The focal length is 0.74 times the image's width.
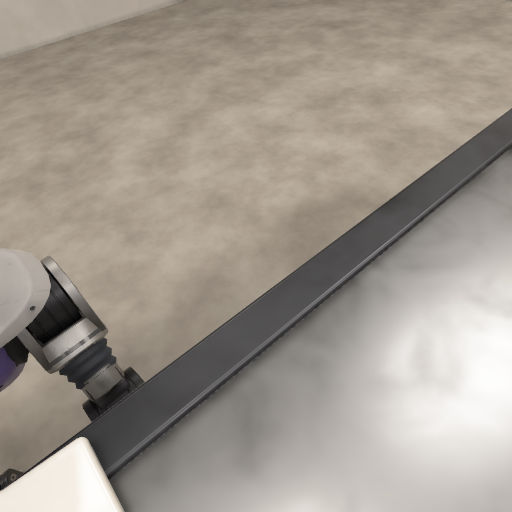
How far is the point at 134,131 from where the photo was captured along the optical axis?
2156 millimetres

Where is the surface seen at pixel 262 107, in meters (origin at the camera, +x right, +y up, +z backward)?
(0.038, 0.861, -2.229)

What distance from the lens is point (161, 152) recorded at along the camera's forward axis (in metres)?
1.992

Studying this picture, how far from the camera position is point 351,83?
7.693 feet

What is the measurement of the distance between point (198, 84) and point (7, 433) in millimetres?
2169

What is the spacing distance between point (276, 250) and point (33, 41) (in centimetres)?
307.9

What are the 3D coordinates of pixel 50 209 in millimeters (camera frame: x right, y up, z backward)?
(-933, 211, -1746)

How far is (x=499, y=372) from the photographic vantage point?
239 millimetres

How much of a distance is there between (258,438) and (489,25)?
354.5cm

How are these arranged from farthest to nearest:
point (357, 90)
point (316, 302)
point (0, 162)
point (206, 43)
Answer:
point (206, 43), point (357, 90), point (0, 162), point (316, 302)

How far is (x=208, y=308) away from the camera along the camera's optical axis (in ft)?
4.325

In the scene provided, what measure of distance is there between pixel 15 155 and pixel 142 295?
4.359ft

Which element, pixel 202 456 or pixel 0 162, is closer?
pixel 202 456

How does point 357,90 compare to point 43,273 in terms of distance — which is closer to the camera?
point 43,273

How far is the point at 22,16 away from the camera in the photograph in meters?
3.023

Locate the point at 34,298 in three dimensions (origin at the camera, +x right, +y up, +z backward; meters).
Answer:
(-0.363, -0.070, -0.631)

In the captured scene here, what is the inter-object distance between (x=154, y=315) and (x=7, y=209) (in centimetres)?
100.7

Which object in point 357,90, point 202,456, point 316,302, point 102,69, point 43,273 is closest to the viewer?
point 202,456

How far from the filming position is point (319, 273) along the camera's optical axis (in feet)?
0.956

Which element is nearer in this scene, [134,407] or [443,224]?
[134,407]

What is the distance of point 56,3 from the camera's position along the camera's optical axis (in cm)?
312.0

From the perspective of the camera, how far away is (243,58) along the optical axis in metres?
2.722

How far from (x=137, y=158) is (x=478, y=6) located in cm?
300.8
